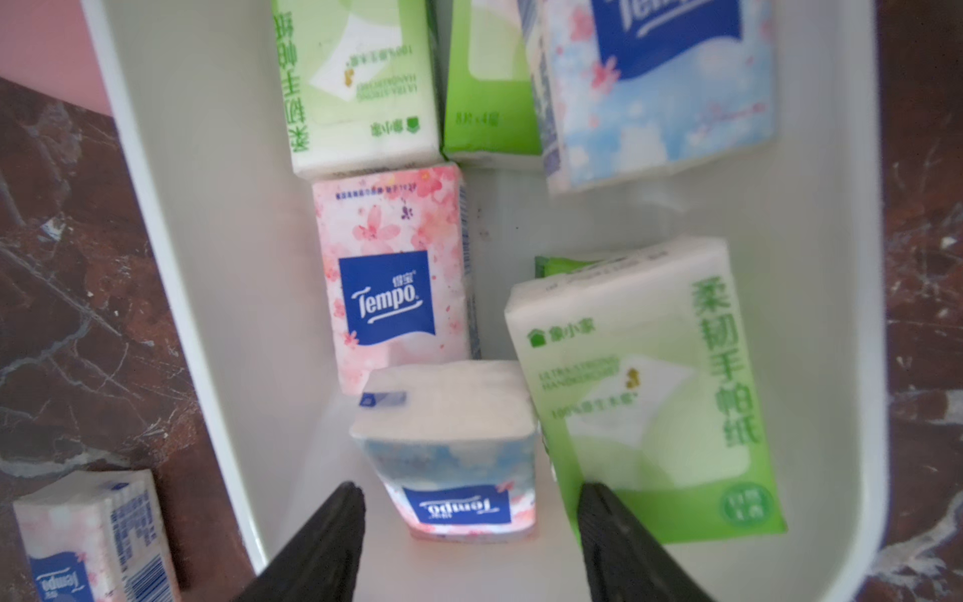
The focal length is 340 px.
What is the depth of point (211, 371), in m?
0.092
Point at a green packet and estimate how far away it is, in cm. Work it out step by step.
Location: (627, 333)
Edge pixels: (611, 258), (673, 542)
Apparent size = sqrt((673 - 611)**2 + (542 - 258)**2) = 291 px
True size ~ 7.2 cm
Distance = focal length * true size / apparent size = 340 * 7.2 / 291 = 8.4 cm
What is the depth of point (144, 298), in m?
0.164
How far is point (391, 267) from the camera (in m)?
0.115
